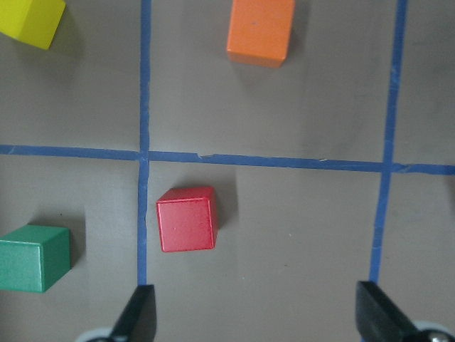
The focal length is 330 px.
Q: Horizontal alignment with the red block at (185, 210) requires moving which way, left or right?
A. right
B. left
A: B. left
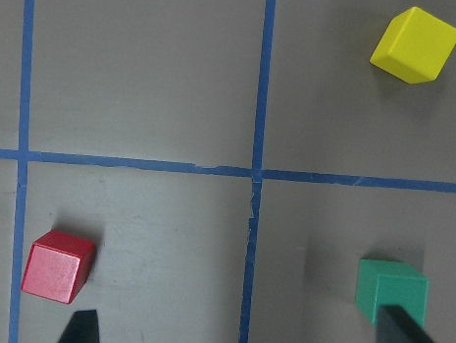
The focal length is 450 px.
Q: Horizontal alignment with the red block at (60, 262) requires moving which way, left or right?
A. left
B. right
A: A. left
